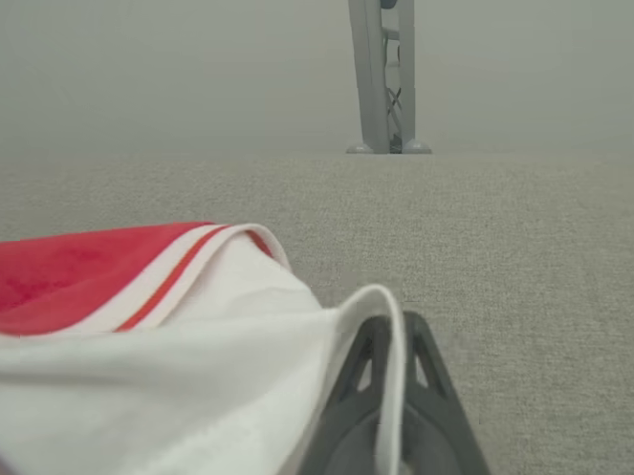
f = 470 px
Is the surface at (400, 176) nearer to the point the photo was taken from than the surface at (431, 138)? yes
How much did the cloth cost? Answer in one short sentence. The photo can't show what the cloth cost.
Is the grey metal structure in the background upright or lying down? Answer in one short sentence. It is standing upright.
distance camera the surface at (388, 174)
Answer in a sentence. The estimated depth of the surface at (388, 174) from the camera is 31.9 cm.
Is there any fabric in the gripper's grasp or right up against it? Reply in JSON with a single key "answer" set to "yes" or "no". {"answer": "yes"}
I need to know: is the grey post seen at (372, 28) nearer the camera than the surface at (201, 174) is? no
